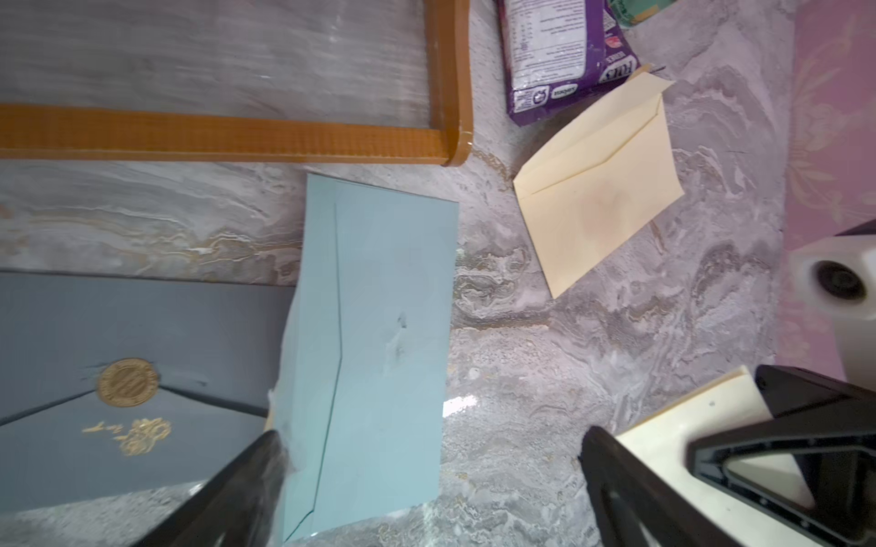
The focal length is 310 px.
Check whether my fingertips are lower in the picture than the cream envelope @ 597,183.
yes
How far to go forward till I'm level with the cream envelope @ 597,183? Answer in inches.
9.5
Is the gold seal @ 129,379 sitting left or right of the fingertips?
left
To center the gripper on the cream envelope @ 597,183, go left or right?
right
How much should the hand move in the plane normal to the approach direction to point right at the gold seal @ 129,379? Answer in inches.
6.4 to the left / 1.4 down
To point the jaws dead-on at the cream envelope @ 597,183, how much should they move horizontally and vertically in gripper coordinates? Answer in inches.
6.3 to the right / 0.9 up
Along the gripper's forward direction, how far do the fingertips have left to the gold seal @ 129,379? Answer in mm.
59
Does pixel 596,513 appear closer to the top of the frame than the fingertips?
no
